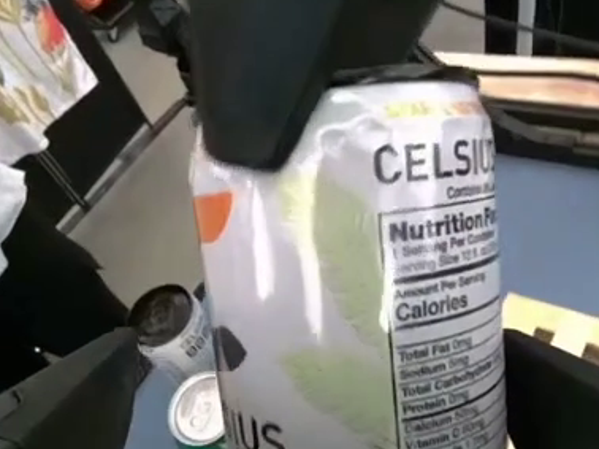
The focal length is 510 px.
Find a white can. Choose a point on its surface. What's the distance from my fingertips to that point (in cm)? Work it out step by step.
Where the fingertips would meet: at (321, 352), depth ≈ 10.9 cm
White can: at (349, 240), depth ≈ 6.8 cm
Forward = object depth - fingertip depth = 6.8 - 10.9 = -4.1 cm
Right of the fingertips ≈ 0.0 cm
Down from the fingertips ≈ -2.2 cm
Distance = √(forward² + right² + down²) = √((-4.1)² + 0.0² + (-2.2)²) = 4.7 cm
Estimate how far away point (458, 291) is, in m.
0.07
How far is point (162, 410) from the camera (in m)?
0.50
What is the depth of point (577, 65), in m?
0.60
